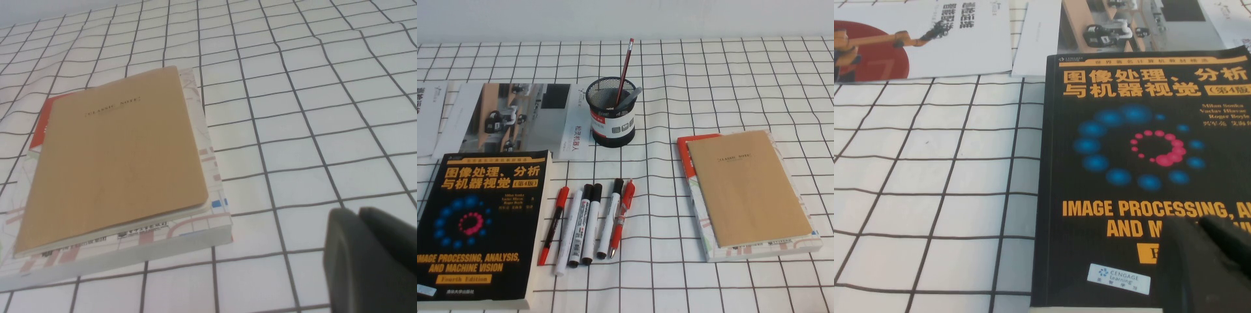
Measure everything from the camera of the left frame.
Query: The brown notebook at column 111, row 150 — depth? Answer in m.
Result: It's about 0.34 m away.
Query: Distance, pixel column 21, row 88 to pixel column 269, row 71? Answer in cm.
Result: roughly 33 cm
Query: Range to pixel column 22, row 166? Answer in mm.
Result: It's 366 mm away.
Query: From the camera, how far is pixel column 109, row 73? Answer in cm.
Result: Somewhere near 51 cm.
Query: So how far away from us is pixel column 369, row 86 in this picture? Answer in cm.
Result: 39 cm, roughly.
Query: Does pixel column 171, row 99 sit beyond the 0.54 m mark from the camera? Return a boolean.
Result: false
